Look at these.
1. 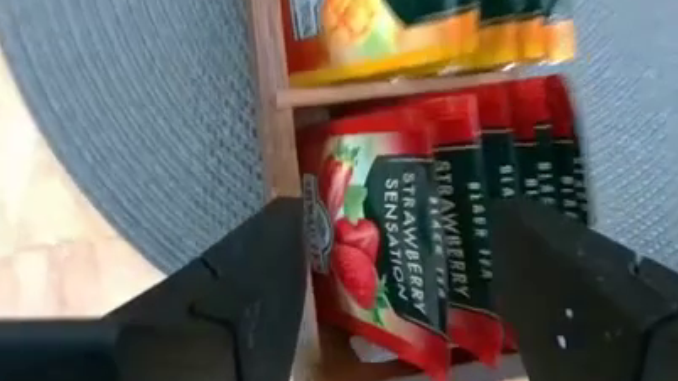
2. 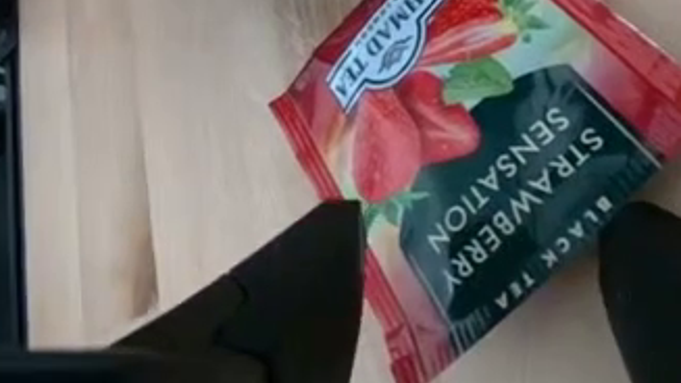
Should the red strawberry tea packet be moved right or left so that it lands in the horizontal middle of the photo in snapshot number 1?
left
